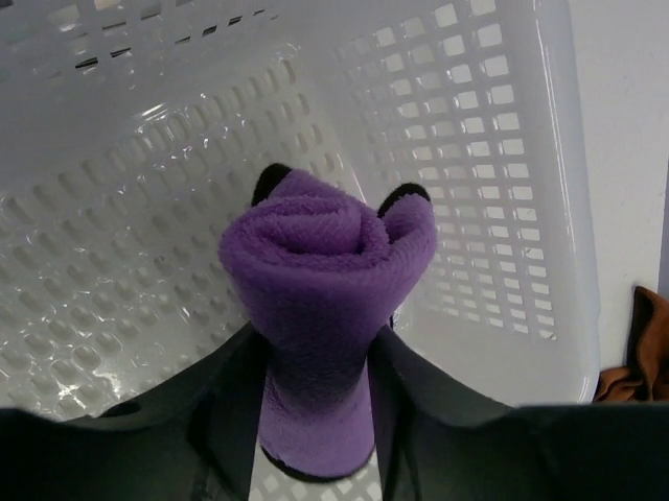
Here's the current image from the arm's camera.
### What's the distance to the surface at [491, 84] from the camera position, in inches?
5.7 inches

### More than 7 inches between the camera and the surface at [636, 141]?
yes

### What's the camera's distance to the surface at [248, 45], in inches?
6.8 inches

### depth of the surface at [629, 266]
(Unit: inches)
16.7 inches

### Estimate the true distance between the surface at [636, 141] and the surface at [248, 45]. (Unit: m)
0.367 metres

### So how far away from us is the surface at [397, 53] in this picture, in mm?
164 millimetres

